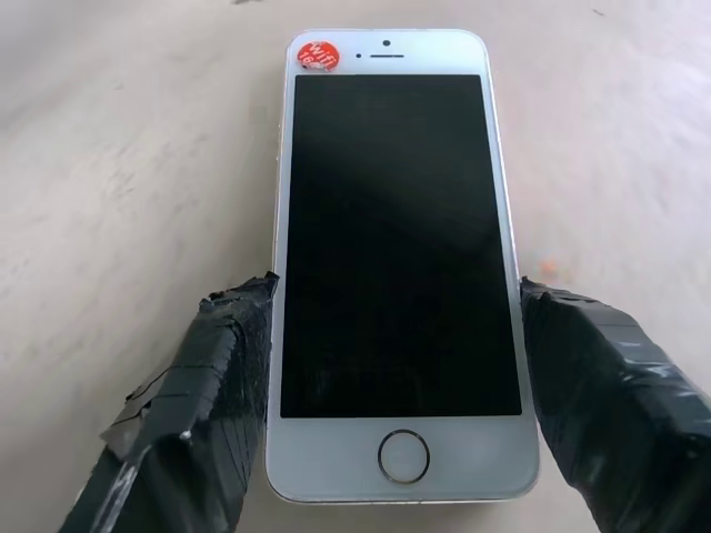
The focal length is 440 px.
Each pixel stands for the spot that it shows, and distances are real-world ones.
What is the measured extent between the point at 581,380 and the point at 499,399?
0.020m

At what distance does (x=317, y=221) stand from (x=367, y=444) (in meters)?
0.050

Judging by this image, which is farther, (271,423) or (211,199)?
(211,199)

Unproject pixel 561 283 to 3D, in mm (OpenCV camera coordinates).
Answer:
(52, 4, 106)

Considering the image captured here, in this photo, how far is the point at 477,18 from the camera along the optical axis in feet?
0.444

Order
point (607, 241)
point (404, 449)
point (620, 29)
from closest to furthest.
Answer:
point (404, 449), point (607, 241), point (620, 29)

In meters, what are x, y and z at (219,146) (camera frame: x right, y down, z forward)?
(-0.036, -0.033, 0.120)

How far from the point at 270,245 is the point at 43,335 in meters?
0.058

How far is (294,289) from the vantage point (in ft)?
0.321

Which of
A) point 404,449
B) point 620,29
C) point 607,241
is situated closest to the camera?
point 404,449

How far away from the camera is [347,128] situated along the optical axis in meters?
0.113

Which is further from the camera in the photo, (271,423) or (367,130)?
(367,130)

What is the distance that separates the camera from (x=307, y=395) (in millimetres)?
90

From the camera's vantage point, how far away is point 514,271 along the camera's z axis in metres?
0.098

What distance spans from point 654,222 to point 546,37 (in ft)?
0.213

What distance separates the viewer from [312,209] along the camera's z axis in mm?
105

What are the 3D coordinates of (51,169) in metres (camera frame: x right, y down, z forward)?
(-0.081, -0.026, 0.118)

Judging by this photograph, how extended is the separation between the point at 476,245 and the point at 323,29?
86 mm

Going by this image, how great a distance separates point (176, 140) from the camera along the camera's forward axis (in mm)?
121

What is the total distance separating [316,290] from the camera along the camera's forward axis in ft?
0.321

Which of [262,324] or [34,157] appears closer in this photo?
[262,324]

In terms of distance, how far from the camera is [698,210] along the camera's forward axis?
0.365 feet

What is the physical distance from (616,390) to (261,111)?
0.108 meters
